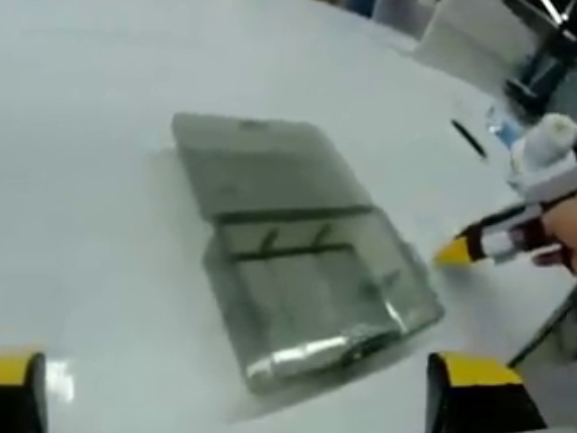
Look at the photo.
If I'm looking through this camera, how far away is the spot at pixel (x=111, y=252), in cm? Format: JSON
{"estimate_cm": 24}
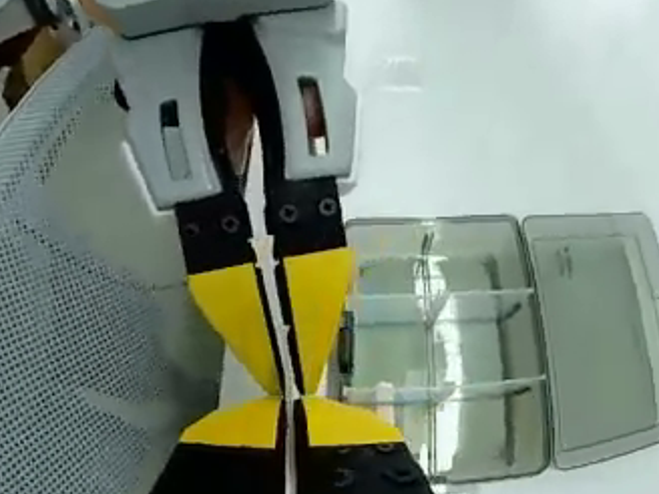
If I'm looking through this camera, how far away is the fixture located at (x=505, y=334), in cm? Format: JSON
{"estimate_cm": 27}
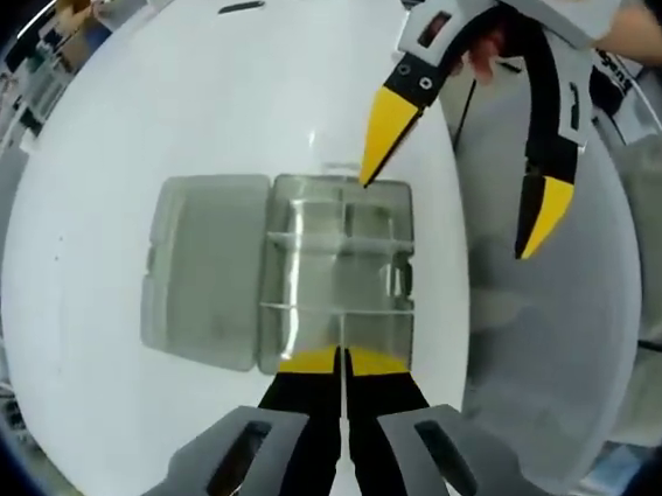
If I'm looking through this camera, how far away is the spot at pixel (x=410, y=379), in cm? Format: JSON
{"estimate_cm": 8}
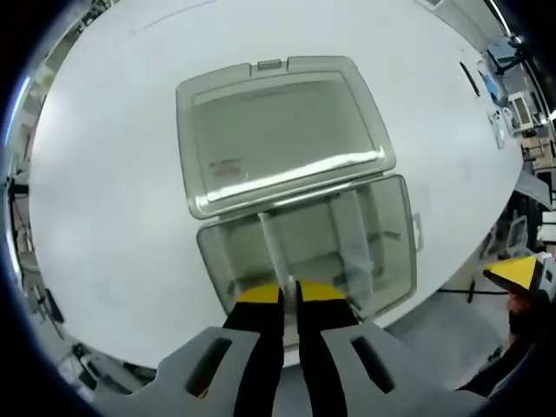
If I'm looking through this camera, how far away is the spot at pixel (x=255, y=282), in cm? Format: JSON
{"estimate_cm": 16}
